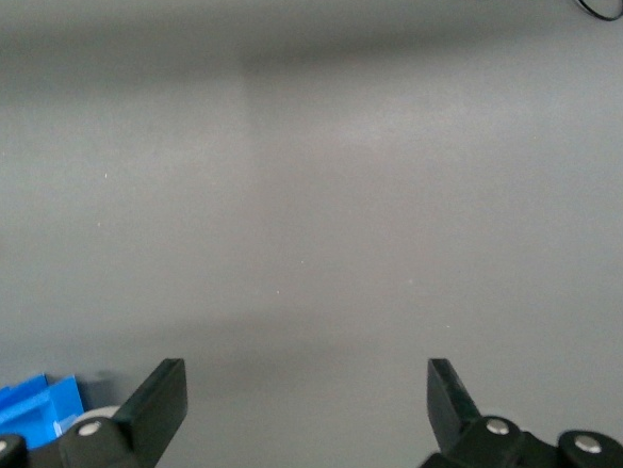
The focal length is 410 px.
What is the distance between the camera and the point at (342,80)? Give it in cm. 55.5 cm.
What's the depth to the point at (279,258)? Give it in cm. 59.2 cm.
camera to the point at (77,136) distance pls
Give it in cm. 58.3 cm.
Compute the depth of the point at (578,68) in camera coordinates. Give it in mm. 536 mm.
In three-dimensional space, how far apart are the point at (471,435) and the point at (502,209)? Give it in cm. 52.3 cm.
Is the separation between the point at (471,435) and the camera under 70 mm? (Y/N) N.
